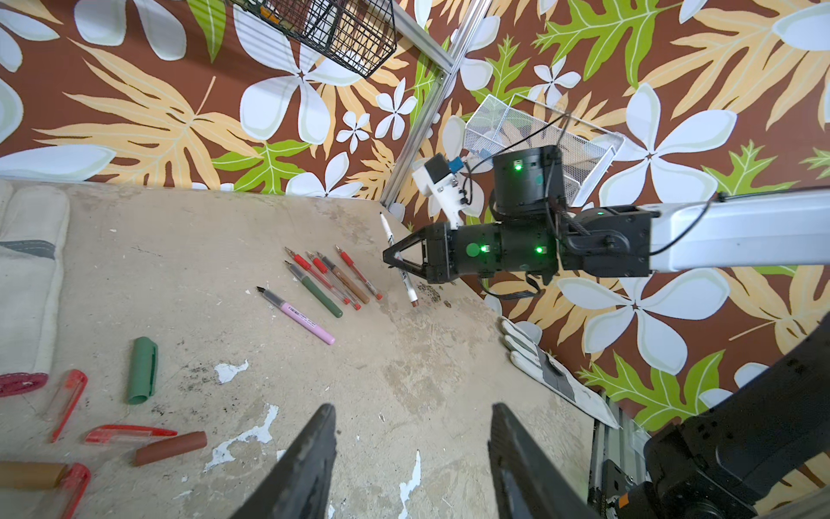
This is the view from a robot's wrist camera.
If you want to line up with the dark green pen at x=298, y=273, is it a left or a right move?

Left.

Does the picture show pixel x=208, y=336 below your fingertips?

No.

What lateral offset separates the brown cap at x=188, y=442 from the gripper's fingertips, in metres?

0.177 m left.

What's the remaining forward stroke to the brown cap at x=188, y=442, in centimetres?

Approx. 8.0 cm.

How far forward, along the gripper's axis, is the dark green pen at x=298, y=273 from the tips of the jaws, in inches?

Approx. 12.7 in.

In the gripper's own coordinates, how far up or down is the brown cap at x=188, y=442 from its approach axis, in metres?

0.137 m down.

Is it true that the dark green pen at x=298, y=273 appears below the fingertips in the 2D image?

No.

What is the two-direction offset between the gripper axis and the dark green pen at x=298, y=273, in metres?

0.175 m left; 0.133 m down.

